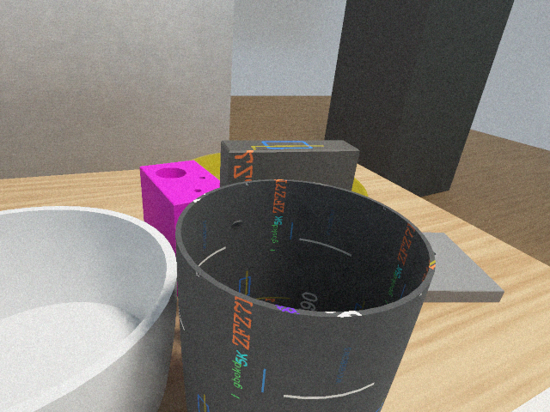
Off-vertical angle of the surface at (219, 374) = 1 deg
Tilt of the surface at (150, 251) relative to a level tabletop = 88 deg
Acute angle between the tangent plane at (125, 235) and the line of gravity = 3 deg
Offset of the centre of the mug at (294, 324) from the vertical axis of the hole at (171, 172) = 15.2 centimeters
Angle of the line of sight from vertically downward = 64 deg
